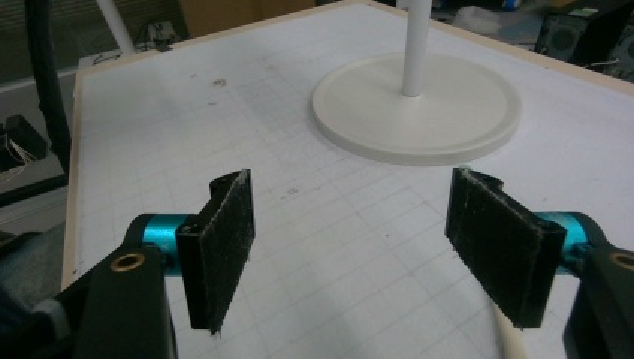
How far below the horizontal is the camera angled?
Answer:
42°
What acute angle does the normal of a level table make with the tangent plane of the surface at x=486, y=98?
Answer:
89°
